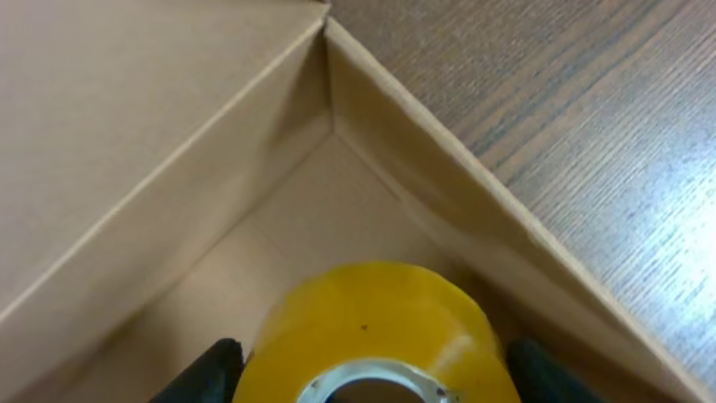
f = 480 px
Looking at the spot at (225, 256) and the spot at (278, 74), the one further back is the spot at (225, 256).
Relative to the camera, the spot at (422, 146) sits at a depth of 12.8 cm.
Measured from the camera, the spot at (134, 397) is 20.3 cm away.
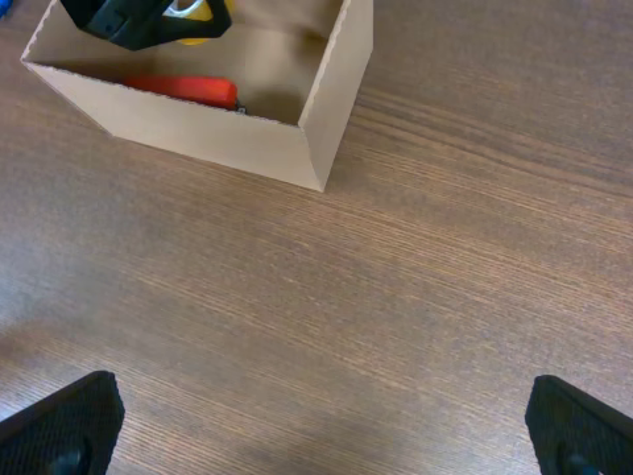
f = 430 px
Looking at the spot at (397, 271) and the spot at (273, 126), the one further back is the spot at (397, 271).
Relative to the camera, the spot at (354, 102) sits at a depth of 34.6 cm.
Measured from the camera, the spot at (107, 236) is 34.7 cm away.
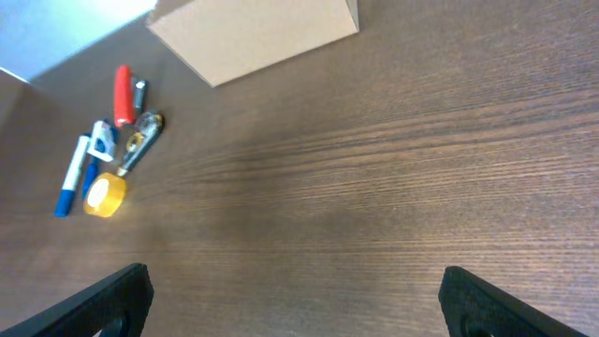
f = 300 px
Looking at the spot at (449, 124) and the spot at (180, 244), the one further back is the spot at (180, 244).
Relative to the camera, the spot at (51, 183) sits at a depth of 50.7 cm.
Measured from the camera, the spot at (586, 116) is 18.5 cm away.
